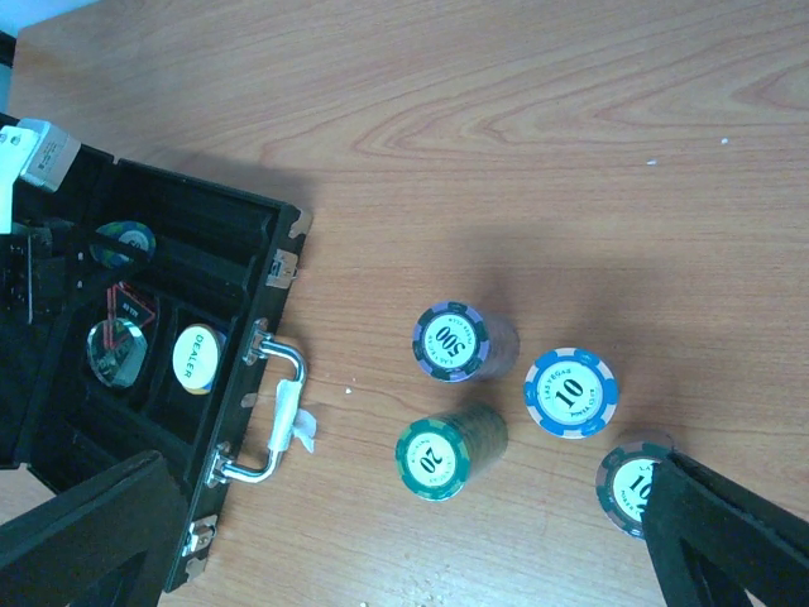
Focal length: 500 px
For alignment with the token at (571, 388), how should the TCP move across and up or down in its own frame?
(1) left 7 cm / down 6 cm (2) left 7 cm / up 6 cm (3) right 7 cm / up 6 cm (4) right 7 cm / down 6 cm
(4)

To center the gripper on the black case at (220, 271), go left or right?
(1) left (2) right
(1)

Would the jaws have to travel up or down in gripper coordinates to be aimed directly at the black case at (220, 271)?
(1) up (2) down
(2)

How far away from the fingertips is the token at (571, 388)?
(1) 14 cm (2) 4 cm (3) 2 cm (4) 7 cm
(1)

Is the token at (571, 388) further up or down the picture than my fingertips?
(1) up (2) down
(1)

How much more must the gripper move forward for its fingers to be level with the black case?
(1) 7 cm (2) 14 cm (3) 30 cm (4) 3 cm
(3)

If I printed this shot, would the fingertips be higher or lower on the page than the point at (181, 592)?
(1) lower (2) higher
(2)

